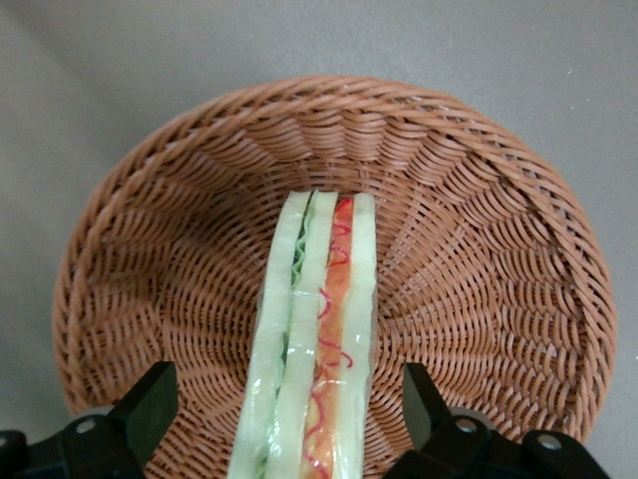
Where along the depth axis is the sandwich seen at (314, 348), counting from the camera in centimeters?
16.1
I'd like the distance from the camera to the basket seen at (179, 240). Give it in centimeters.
23.0
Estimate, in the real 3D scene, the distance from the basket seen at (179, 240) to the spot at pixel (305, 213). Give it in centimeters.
8.4
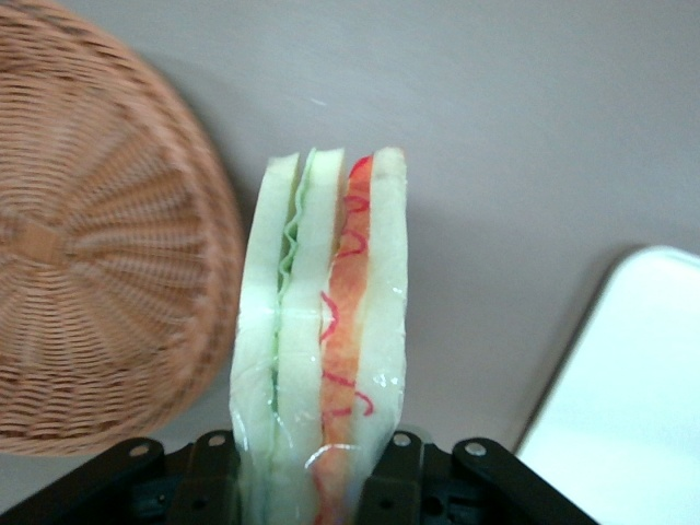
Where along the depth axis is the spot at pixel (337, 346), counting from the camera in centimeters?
11.8
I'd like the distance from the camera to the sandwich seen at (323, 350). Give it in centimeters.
11.8
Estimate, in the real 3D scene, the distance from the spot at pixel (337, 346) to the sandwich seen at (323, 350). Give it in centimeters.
0.4
